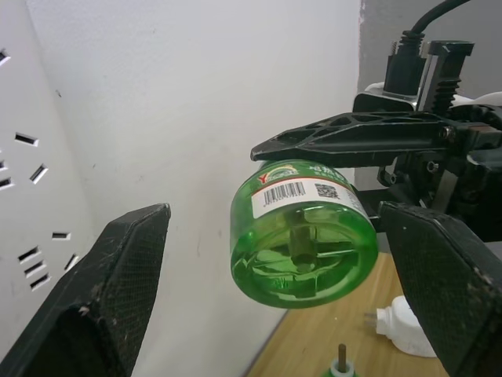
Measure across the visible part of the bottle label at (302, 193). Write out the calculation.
True size: about 3.5 cm
Edges: (254, 193), (355, 195)
Apparent size = sqrt((355 - 254)^2 + (195 - 193)^2) = 101 px
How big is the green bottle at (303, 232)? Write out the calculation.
True size: about 5.4 cm
Edges: (303, 160), (303, 307)
Apparent size = 307 - 160 = 147 px
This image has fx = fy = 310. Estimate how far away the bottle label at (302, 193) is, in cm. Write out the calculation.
Distance from the camera = focal length * true size / apparent size = 310 * 3.5 / 101 = 10.7 cm
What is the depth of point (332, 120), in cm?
13.8
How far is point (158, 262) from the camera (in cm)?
8.8
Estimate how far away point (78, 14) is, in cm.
15.9
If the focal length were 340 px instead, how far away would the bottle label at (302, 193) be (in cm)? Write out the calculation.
Distance from the camera = focal length * true size / apparent size = 340 * 3.5 / 101 = 11.8 cm
